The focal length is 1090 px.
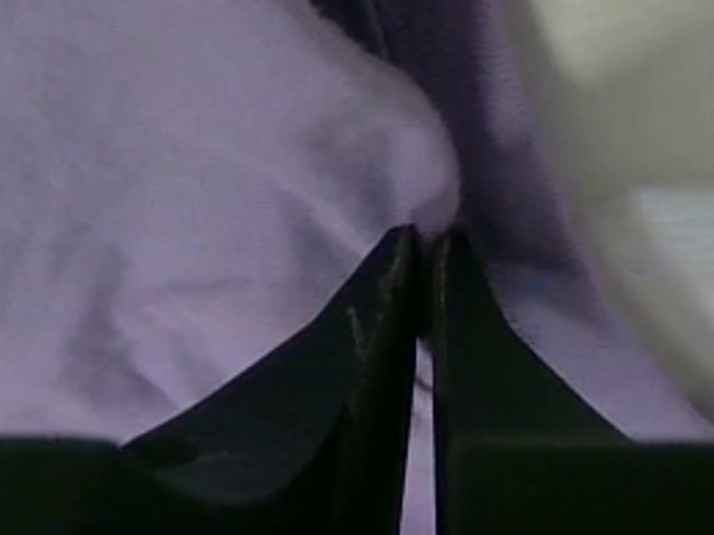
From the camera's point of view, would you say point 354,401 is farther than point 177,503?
Yes

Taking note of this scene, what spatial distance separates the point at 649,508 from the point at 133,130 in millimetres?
134

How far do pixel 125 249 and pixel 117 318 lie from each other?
0.057 feet

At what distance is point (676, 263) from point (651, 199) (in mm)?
11

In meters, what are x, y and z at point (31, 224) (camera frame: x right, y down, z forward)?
(-0.052, -0.007, 0.183)

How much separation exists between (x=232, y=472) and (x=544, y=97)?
78mm

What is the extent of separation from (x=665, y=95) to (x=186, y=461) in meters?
0.078

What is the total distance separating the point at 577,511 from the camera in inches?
1.33

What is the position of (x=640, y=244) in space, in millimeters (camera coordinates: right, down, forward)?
(39, -3, 145)

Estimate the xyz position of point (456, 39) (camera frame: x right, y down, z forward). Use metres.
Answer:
(0.012, -0.028, 0.131)

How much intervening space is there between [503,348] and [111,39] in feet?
0.243

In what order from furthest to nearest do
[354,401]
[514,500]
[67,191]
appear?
[67,191]
[354,401]
[514,500]

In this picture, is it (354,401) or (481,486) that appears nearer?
(481,486)

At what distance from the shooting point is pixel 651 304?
15.2 centimetres

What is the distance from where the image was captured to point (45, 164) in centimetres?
17.1

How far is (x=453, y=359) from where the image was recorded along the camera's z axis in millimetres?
100

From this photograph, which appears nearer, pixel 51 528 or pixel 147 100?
pixel 51 528

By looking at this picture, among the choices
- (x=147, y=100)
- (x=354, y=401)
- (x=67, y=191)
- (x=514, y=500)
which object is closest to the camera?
(x=514, y=500)

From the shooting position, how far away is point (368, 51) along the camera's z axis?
0.135 metres

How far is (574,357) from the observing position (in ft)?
0.504

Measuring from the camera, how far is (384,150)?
0.138 m

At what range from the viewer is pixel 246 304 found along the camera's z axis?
0.173 m

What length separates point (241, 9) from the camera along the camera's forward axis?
130 mm
